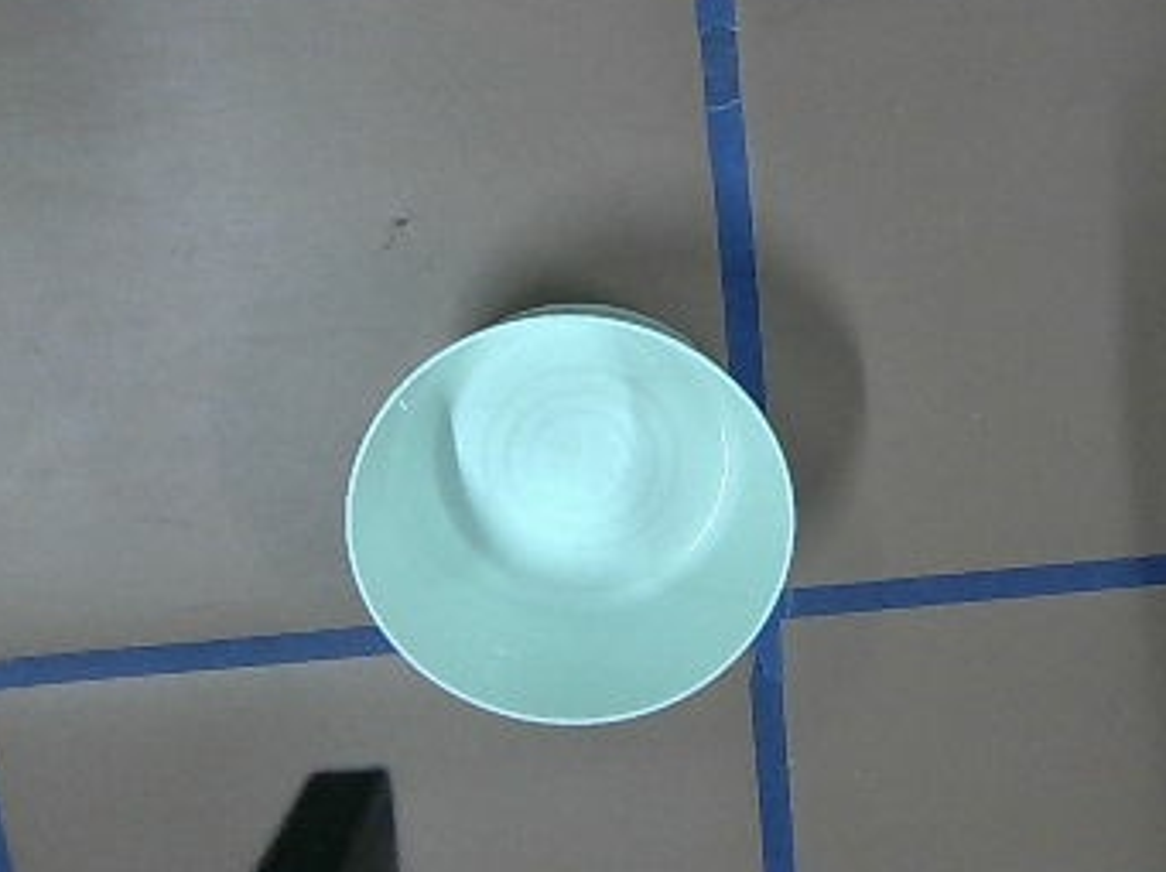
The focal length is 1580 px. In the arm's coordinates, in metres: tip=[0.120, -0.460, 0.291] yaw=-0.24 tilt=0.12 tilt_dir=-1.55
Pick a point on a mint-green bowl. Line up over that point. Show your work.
Mint-green bowl: at (565, 518)
Where the gripper would land: (765, 217)
Error right in the picture ≈ -0.060 m
Error up in the picture ≈ -0.090 m
Picture right, in the arm's axes = (cos(yaw), sin(yaw)) = (cos(-0.24), sin(-0.24)) = (0.971, -0.238)
Picture up, in the arm's axes = (-sin(yaw), cos(yaw)) = (0.238, 0.971)
Move = error right × picture right + error up × picture up = -0.060 × (0.971, -0.238) + (-0.090) × (0.238, 0.971) = (-0.080, -0.073) m
Target = tip + move = (0.120, -0.460) + (-0.080, -0.073) = (0.040, -0.533) m
Length of the move = √((-0.080)² + (-0.073)²) = 0.108 m
Lined up before the move (within 0.02 m)? 0.108 ≥ 0.02, so no
